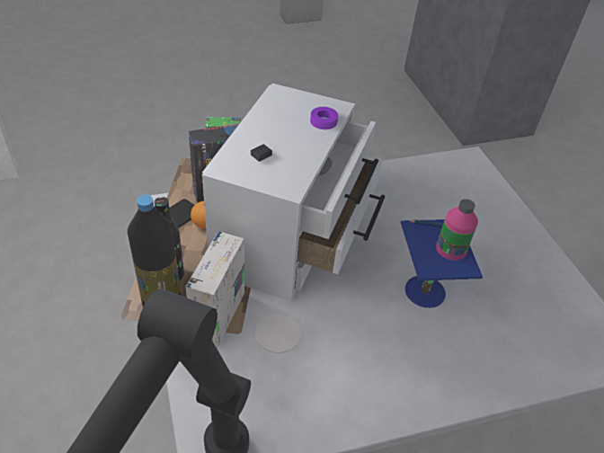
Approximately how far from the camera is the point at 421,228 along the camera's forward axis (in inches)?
52.11

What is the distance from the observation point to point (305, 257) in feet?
4.175

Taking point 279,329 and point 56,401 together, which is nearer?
point 279,329

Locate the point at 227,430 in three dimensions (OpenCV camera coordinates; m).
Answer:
(-0.127, 0.351, 1.015)

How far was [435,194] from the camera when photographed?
1.642 metres

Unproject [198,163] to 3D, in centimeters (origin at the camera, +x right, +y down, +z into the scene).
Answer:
(-25.5, -15.6, 145.1)

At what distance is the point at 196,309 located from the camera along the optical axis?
653 mm

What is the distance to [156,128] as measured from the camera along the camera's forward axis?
2.778 m

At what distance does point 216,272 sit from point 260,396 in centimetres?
26.3

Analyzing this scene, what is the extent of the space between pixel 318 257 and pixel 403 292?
0.256 m

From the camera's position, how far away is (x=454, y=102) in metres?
2.831

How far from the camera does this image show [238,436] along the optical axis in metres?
1.064

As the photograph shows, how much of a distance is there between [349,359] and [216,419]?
0.362 m

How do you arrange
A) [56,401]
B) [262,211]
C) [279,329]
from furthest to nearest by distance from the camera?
[56,401] → [279,329] → [262,211]

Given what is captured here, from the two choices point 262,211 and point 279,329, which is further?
point 279,329

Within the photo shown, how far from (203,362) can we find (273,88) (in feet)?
2.744

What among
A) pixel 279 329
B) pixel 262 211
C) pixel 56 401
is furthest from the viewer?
pixel 56 401

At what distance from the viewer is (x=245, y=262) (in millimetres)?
1313

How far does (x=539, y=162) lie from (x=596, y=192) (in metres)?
0.272

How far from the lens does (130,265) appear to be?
218.3 cm

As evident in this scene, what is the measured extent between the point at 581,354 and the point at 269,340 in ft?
2.199

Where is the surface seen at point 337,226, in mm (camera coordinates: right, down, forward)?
(81, -1, 1369)
